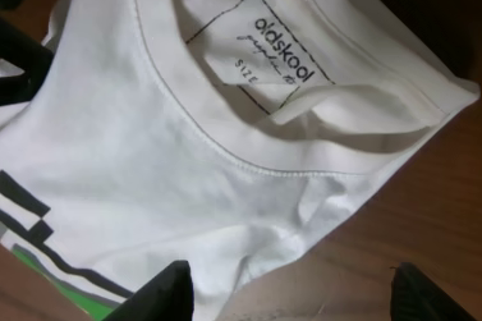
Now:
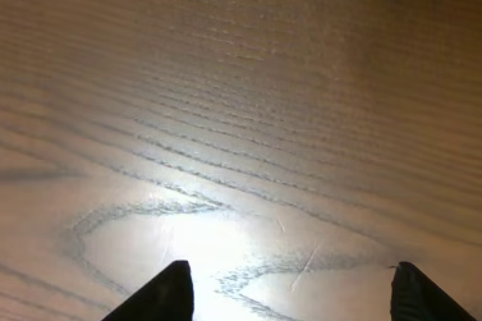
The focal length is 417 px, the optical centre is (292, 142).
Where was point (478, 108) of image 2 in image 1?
out of view
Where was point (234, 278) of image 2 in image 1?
[249, 320]
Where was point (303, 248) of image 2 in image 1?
[317, 293]
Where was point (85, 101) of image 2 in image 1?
hidden
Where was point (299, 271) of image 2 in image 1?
[313, 315]
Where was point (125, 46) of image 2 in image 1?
hidden
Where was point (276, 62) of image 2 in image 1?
hidden
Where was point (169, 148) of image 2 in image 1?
hidden
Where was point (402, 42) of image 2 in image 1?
hidden
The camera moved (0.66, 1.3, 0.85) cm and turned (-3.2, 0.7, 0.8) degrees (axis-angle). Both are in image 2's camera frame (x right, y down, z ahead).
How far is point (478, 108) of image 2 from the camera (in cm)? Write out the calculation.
Match in image 1: out of view, so can't triangulate
Depth: about 21.1 cm
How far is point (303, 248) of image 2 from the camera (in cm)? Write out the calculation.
Match in image 1: (317, 293)
Lens distortion: small
Without the rotation = (317, 293) rotated by (3.2, -0.7, -0.8) degrees = (313, 267)
Shift in y = 267 - 248 = 19 px
Pixels from centre = 267 - 142 = 125 px
Depth = (focal length * move down - pixels from centre * move ahead) / shift = (417 * 1.3 - 125 * 0.85) / 19 = (542.1 - 106.25) / 19 = 435.85 / 19 = 22.9 cm
